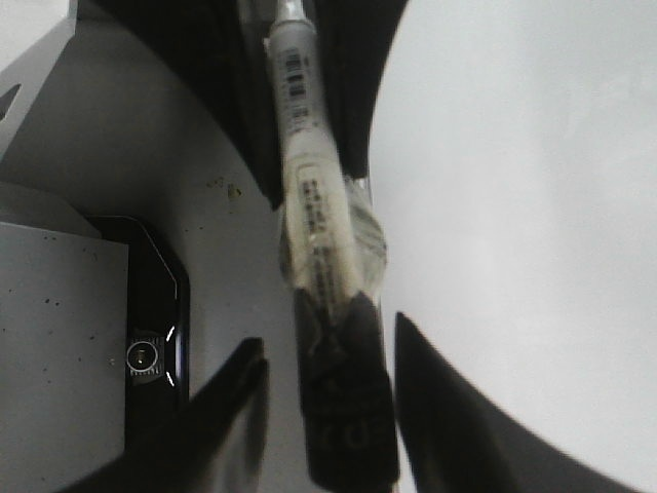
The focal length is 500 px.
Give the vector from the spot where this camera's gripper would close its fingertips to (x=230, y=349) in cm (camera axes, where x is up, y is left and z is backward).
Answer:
(-19.7, 19.2, -89.2)

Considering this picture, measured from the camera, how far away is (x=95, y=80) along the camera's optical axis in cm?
107.3

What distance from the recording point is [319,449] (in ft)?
0.313

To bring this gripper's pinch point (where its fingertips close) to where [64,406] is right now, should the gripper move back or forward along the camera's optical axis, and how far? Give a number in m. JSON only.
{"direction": "forward", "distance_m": 0.518}

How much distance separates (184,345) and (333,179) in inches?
36.03

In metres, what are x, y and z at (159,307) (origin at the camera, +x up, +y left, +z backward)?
(-0.130, 0.295, -0.903)

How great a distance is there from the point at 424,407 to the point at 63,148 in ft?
3.616

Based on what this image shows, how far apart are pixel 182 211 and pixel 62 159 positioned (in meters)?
0.254

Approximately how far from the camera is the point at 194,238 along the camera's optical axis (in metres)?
1.044

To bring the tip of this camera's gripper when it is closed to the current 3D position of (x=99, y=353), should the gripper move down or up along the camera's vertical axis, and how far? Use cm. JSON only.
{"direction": "down", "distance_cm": 13.8}

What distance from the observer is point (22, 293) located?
0.570m

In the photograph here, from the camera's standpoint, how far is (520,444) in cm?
7.0

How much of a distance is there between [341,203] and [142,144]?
1042mm

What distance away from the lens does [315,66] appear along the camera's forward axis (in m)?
0.123

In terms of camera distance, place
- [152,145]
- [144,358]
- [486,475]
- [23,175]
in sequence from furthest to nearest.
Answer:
1. [152,145]
2. [23,175]
3. [144,358]
4. [486,475]

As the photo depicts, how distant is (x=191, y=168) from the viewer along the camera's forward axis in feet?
3.532

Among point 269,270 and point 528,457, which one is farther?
point 269,270

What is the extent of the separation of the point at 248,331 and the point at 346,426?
955mm

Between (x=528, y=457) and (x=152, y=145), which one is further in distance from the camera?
(x=152, y=145)

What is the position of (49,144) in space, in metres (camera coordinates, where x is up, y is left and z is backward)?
(0.181, 0.551, -1.020)

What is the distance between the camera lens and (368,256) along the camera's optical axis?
0.385 feet

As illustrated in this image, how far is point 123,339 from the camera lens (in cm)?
81.0

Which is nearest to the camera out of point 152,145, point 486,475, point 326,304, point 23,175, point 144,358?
point 486,475

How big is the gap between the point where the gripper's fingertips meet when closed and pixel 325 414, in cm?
2.0

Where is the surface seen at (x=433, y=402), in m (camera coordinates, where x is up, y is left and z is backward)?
(-0.028, -0.018, -0.085)

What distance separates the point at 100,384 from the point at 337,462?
727 millimetres

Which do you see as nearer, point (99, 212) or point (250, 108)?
point (250, 108)
